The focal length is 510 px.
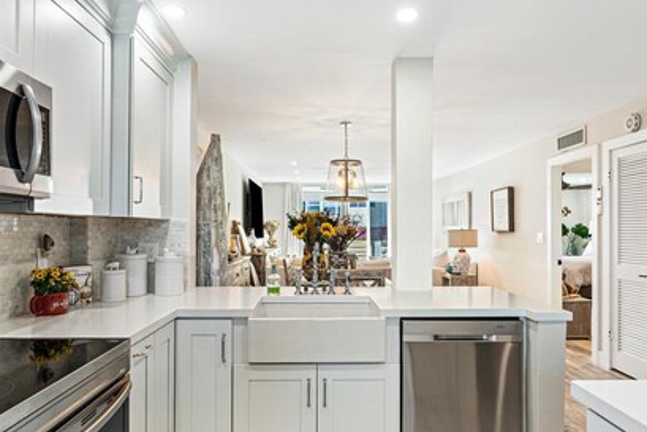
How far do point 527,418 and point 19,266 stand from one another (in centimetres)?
247

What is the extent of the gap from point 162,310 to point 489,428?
66.2 inches

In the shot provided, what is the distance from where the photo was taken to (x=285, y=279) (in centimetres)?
709

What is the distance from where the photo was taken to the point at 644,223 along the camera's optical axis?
429cm

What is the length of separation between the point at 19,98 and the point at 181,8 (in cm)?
126

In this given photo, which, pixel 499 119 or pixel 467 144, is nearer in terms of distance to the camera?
pixel 499 119

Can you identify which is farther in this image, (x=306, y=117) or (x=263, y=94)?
(x=306, y=117)

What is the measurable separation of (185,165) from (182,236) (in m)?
0.44

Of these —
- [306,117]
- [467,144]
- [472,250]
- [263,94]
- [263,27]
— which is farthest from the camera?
[472,250]

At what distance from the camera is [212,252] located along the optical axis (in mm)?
3539

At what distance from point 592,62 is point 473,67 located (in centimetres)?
75

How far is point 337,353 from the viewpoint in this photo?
2.48 meters

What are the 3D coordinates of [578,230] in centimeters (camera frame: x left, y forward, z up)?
(-411, 832, -24)

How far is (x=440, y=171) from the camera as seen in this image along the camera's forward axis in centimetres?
993

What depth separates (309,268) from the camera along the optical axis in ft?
10.1

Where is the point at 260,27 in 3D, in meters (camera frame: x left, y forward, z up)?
(0.34, 2.78, 1.01)

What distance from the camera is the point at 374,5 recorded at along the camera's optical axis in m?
2.51

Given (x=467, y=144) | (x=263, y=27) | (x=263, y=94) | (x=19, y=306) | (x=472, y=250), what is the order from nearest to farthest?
(x=19, y=306) < (x=263, y=27) < (x=263, y=94) < (x=467, y=144) < (x=472, y=250)

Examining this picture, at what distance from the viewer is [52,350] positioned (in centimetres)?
164

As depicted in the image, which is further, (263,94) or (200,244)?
(263,94)

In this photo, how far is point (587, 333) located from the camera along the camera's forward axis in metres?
6.04

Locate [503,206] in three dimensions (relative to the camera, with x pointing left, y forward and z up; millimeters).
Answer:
(-2530, 7241, 128)

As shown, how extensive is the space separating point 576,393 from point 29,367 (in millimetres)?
1509
